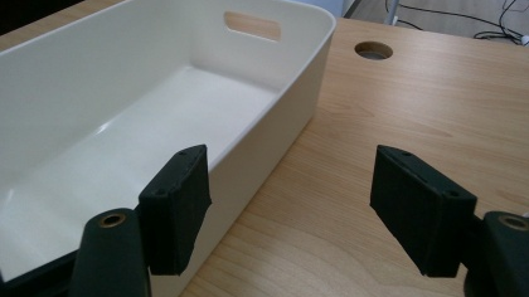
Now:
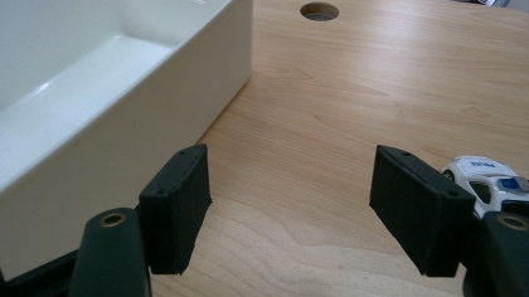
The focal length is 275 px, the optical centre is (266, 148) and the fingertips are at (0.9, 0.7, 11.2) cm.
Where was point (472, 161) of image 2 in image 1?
out of view
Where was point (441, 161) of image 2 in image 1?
[518, 208]
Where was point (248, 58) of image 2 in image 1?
[317, 95]
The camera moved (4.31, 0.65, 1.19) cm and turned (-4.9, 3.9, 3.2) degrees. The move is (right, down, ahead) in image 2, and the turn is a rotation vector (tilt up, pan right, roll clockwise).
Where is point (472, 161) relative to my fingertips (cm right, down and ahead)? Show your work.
Same point in image 1: out of view, so can't triangulate
Estimated depth ≈ 18.6 cm
Right of the camera ≈ 14.1 cm
Down from the camera ≈ 0.9 cm
From the fingertips = (right, down, depth) − fingertips = (14.1, 0.9, 18.6) − (0.9, 0.7, 11.2) = (13.2, 0.2, 7.4) cm
Between the fingers? no
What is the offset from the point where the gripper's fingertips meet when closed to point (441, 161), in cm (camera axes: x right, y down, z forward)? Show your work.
Same point in image 1: (518, 208)
Lens distortion: small
With the camera's turn undone = (518, 208) rotated by (4.9, -3.9, -3.2) degrees = (485, 168)
Disparity in x = 485 − 441 = 44 px
Pixels from centre = 485 − 266 = 219 px
Depth = (focal length × move right − pixels from centre × move ahead) ÷ disparity = (275 × 4.31 − 219 × 1.19) ÷ 44 = (1185.25 − 260.61) ÷ 44 = 924.64 ÷ 44 = 21.0 cm
Right of the camera ≈ 13.5 cm
Down from the camera ≈ 1.1 cm
From the fingertips = (right, down, depth) − fingertips = (13.5, 1.1, 21.0) − (0.9, 0.7, 11.2) = (12.6, 0.4, 9.8) cm
Between the fingers? no
